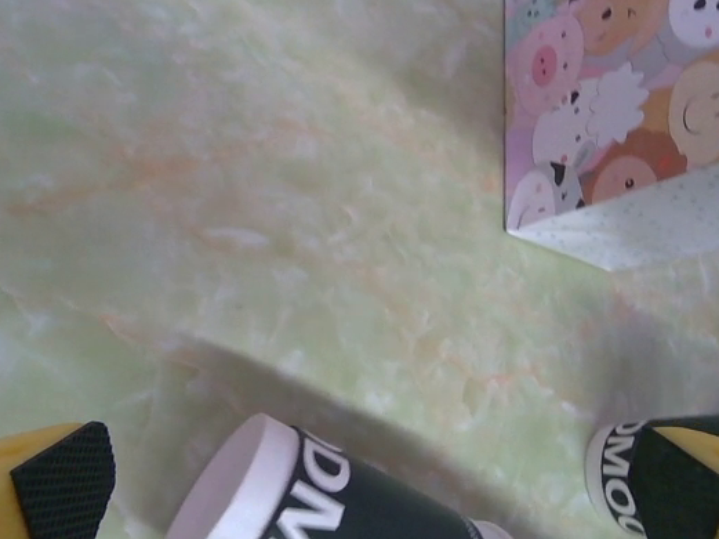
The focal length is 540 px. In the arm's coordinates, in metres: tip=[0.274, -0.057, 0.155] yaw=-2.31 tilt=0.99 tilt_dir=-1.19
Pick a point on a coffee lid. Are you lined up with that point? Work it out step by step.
Coffee lid: at (227, 512)
Going straight down, the gripper lands at: (161, 426)
Gap right in the image ≈ 0.007 m
Gap up in the image ≈ -0.024 m
Image right, in the arm's axes = (cos(yaw), sin(yaw)) = (cos(-2.31), sin(-2.31)) = (-0.674, -0.739)
Image up, in the arm's axes = (-sin(yaw), cos(yaw)) = (0.739, -0.674)
Move = gap right × image right + gap up × image up = 0.007 × (-0.674, -0.739) + (-0.024) × (0.739, -0.674) = (-0.022, 0.011) m
New position = tip + move = (0.274, -0.057) + (-0.022, 0.011) = (0.252, -0.046) m
Distance to move = √((-0.022)² + 0.011²) = 0.025 m
Lined up (within 0.02 m)? 0.025 ≥ 0.02, so no
